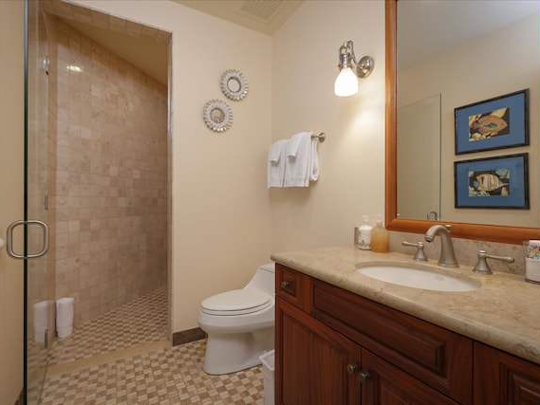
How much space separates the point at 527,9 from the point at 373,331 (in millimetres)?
1130

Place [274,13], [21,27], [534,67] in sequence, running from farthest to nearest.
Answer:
[274,13] > [21,27] > [534,67]

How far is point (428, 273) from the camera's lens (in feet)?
3.32

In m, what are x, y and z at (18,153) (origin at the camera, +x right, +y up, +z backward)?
(-1.11, 0.22, -1.21)

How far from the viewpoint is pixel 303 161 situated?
178cm

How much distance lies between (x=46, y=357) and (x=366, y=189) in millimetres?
2213

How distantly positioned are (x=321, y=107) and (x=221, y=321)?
1448mm

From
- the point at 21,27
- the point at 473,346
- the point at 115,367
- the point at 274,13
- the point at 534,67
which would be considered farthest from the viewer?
the point at 274,13

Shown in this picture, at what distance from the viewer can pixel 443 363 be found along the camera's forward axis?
0.59m

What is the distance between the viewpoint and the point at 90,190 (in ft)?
7.97

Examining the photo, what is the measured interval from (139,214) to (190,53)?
1.76 m

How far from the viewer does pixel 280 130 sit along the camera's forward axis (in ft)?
7.25

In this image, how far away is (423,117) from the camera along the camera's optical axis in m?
1.18

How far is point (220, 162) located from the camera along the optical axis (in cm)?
214

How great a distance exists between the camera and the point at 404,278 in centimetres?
107

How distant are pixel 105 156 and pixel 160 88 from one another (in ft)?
3.74

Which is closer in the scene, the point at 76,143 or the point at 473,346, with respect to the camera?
the point at 473,346

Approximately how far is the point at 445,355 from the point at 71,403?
1.78 metres

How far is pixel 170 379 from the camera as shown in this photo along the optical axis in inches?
63.1

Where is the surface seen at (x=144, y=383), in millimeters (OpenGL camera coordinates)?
(-717, -1040, -1567)

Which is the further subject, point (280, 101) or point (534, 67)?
point (280, 101)

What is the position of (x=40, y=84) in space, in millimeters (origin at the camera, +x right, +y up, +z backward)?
(-1245, 639, -1486)

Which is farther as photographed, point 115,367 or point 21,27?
point 115,367
